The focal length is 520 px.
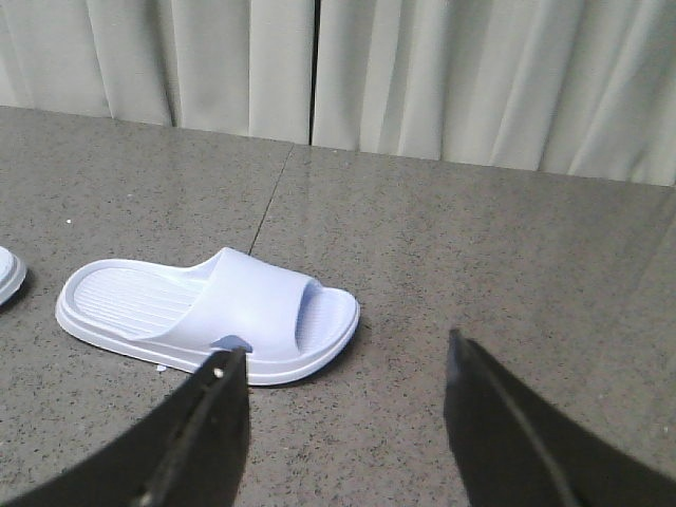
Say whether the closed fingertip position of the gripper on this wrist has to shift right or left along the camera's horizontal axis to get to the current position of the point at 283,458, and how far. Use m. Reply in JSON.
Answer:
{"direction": "left", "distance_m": 0.037}

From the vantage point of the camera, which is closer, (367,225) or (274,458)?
(274,458)

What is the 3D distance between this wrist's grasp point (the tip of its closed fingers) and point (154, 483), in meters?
0.06

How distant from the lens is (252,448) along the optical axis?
1.148 feet

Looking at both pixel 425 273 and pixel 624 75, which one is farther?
pixel 624 75

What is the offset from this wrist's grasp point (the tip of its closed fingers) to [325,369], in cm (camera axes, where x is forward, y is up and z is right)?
(29.6, -6.9, -1.0)

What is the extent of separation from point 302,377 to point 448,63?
0.47m

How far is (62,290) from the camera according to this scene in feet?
1.38

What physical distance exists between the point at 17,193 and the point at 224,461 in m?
0.59

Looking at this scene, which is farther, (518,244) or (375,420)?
(518,244)

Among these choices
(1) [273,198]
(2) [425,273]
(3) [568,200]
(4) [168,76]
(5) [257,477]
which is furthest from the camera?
(4) [168,76]

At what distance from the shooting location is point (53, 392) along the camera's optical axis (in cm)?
37.4

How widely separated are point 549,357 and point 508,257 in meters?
0.14

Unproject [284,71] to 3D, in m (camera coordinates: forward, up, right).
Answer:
(0.704, 0.230, -0.067)

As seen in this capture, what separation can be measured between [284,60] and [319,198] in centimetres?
20.4

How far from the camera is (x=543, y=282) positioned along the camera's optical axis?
1.743 ft

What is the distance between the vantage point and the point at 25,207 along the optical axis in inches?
22.08

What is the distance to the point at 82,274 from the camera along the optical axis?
1.433ft

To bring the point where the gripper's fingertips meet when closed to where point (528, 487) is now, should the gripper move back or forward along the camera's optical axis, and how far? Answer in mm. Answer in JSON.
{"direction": "back", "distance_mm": 46}

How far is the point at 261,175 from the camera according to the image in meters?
0.67

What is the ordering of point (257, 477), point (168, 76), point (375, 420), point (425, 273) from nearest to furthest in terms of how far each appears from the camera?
1. point (257, 477)
2. point (375, 420)
3. point (425, 273)
4. point (168, 76)

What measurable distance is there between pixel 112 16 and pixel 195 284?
432mm

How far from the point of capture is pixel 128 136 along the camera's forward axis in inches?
28.47

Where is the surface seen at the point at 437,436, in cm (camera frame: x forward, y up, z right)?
(37.0, -13.8, 7.3)

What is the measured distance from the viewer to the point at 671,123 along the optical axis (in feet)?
2.28

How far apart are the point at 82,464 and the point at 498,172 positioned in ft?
2.37

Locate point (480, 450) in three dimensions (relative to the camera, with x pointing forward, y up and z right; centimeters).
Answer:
(9.3, -3.7, 2.6)
